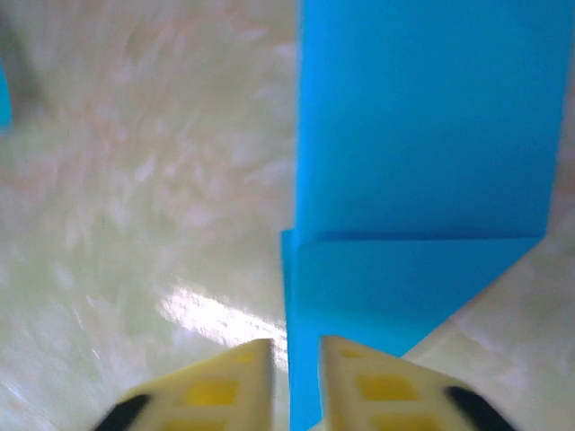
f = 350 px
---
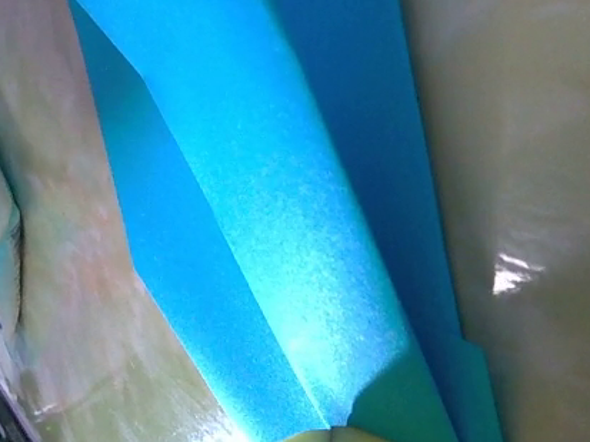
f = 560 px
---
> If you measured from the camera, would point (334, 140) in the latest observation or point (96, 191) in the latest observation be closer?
point (334, 140) in the latest observation
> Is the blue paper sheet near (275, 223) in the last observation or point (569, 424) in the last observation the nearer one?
point (569, 424) in the last observation
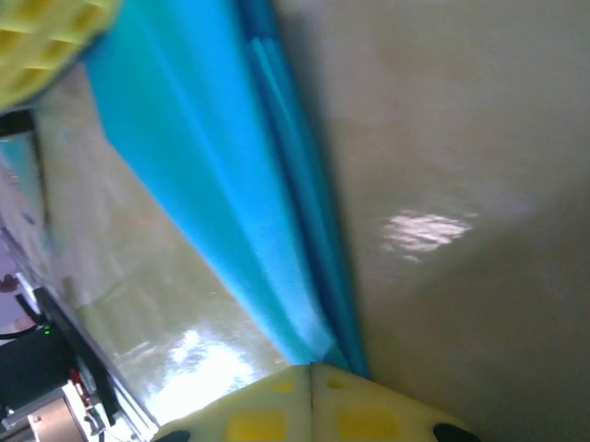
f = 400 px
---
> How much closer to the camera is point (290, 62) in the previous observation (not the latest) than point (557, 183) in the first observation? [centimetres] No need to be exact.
6 cm
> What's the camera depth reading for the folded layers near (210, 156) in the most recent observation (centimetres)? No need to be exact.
about 9 cm
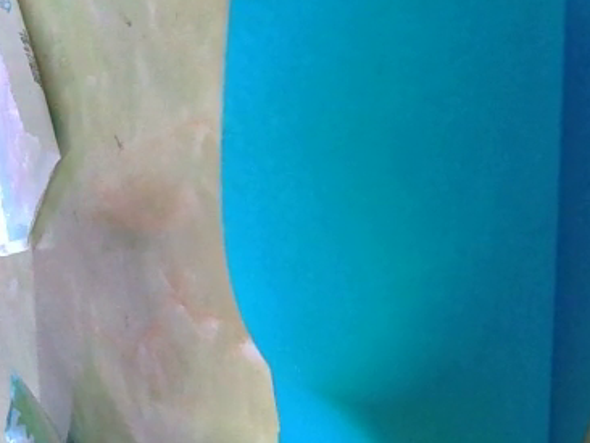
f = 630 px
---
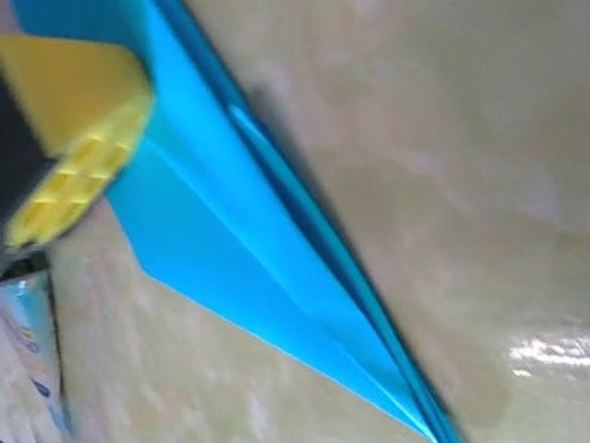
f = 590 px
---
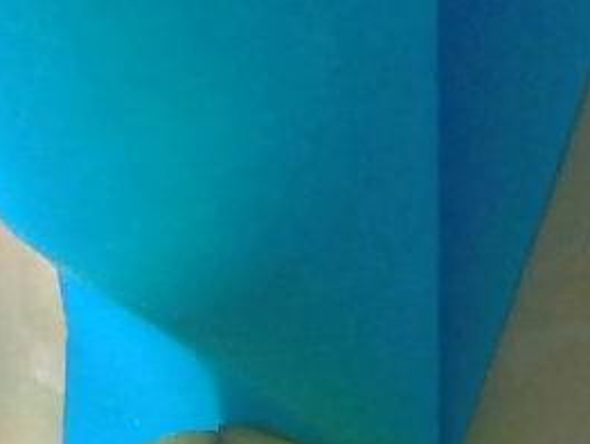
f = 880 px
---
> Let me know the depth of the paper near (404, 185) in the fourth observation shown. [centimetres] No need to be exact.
about 7 cm
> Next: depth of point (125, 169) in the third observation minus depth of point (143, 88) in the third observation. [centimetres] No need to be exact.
about 4 cm
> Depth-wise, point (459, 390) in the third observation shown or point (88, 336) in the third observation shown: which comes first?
point (459, 390) in the third observation shown
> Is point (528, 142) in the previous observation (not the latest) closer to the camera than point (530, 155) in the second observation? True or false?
false
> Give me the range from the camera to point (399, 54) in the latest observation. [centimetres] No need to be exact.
about 6 cm
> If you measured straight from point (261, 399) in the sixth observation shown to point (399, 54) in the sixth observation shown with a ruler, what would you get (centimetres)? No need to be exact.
about 4 cm
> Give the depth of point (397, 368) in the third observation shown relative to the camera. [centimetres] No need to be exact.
about 7 cm
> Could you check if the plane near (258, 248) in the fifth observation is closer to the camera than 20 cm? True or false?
true
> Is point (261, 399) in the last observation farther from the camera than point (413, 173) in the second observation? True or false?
true
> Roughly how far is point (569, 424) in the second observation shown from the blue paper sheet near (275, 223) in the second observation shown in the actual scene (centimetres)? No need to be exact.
about 5 cm
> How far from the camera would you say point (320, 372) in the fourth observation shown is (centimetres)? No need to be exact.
about 10 cm
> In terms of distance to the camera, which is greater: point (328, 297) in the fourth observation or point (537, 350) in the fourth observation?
point (328, 297) in the fourth observation
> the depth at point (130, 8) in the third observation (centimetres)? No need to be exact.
about 10 cm
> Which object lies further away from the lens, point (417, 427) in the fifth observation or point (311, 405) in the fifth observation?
point (311, 405) in the fifth observation
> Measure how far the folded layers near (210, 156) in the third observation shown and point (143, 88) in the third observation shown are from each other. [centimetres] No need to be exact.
about 3 cm
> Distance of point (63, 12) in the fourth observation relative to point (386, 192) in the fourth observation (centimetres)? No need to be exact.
about 14 cm
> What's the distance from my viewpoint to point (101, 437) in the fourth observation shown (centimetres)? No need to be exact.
about 23 cm
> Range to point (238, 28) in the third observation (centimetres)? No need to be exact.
about 7 cm
